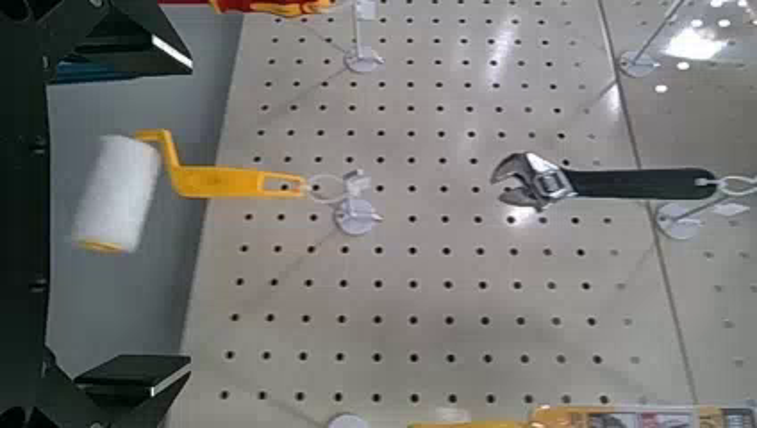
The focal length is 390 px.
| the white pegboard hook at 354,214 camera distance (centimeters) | 34 |
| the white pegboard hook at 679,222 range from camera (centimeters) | 34 |
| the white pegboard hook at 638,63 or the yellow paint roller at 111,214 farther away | white pegboard hook |
